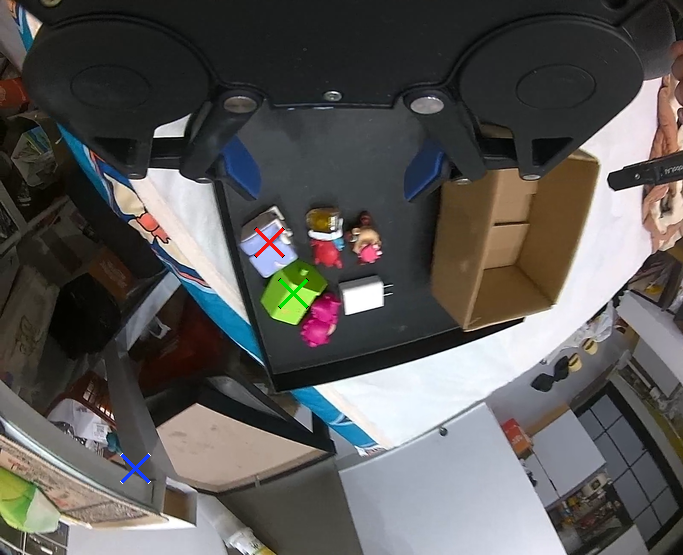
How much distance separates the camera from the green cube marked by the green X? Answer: 311 mm
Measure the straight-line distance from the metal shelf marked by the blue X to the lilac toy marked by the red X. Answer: 274 mm
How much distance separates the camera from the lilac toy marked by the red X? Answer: 286 mm
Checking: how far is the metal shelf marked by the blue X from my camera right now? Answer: 232 mm
